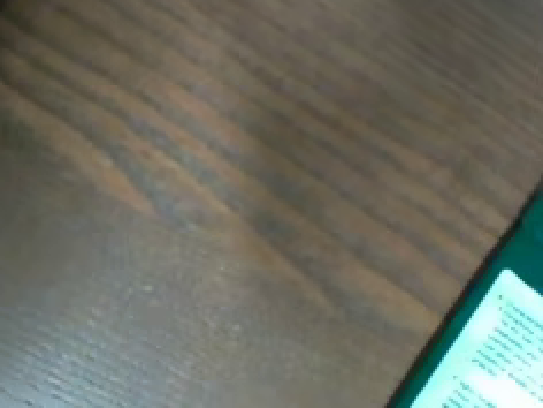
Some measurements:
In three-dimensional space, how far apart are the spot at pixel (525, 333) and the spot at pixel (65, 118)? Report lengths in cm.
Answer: Estimated: 18.5 centimetres.
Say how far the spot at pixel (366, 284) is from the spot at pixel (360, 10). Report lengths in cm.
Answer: Roughly 10.8 centimetres in a straight line.
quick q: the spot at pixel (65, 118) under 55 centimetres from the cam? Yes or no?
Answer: yes
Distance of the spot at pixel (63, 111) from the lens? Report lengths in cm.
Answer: Its depth is about 27.7 centimetres.
